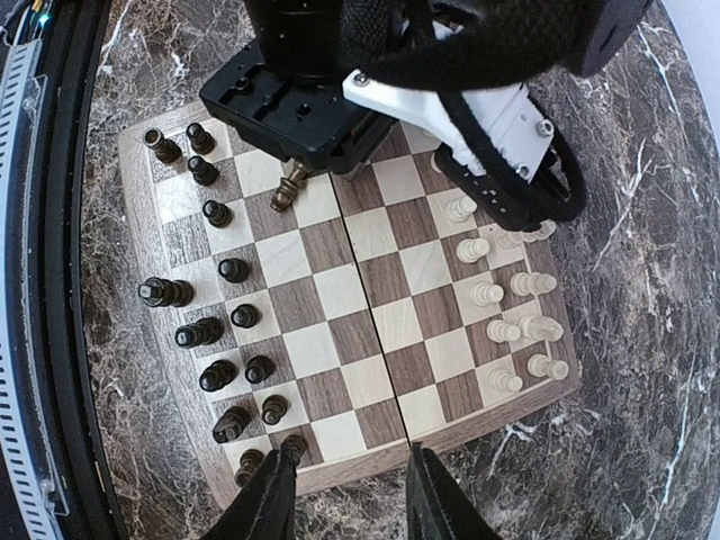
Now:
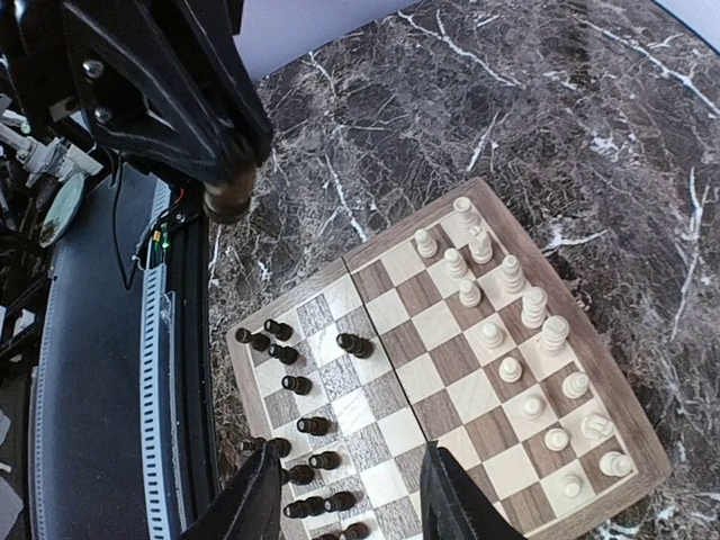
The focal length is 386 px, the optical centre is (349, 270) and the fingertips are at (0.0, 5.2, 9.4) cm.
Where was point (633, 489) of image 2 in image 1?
[549, 393]
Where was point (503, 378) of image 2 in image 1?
[459, 257]
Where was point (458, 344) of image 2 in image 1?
[419, 208]
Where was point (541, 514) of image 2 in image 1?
[471, 402]
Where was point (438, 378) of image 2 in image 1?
[392, 239]
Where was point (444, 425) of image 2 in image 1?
[391, 293]
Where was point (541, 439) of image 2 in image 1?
[483, 327]
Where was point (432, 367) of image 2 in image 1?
[387, 224]
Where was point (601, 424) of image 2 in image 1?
[556, 327]
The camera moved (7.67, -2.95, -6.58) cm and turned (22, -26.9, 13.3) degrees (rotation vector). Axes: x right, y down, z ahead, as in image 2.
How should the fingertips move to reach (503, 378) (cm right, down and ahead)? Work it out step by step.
Match in image 1: (459, 257)
Lens distortion: large, but it mostly cancels out here
With the camera's turn undone = (459, 257) rotated by (-22, 26.9, -13.3) degrees = (735, 370)
Disparity in x = 735 - 503 = 232 px
Pixels from centre = 735 - 349 = 386 px
Depth = (focal length * move right - pixels from centre * move ahead) / disparity = (386 * 7.67 - 386 * (-6.58)) / 232 = (2960.62 - (-2539.88)) / 232 = 5500.5 / 232 = 23.7 cm
Right of the camera ~ 10.3 cm
Down from the camera ~ 7.2 cm
Offset = (right, down, depth) - fingertips = (10.3, 7.2, 23.7) - (0.0, 5.2, 9.4) = (10.3, 2.0, 14.3) cm
Between the fingers? no
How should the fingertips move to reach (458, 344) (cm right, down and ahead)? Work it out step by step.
Match in image 1: (419, 208)
Lens distortion: small
With the camera's turn undone = (419, 208) rotated by (-22, 26.9, -13.3) degrees = (640, 320)
Disparity in x = 640 - 458 = 182 px
Pixels from centre = 640 - 349 = 291 px
Depth = (focal length * move right - pixels from centre * move ahead) / disparity = (386 * 7.67 - 291 * (-6.58)) / 182 = (2960.62 - (-1914.78)) / 182 = 4875.4 / 182 = 26.8 cm
Right of the camera ~ 7.9 cm
Down from the camera ~ 5.3 cm
Offset = (right, down, depth) - fingertips = (7.9, 5.3, 26.8) - (0.0, 5.2, 9.4) = (7.9, 0.1, 17.4) cm
Between the fingers? no
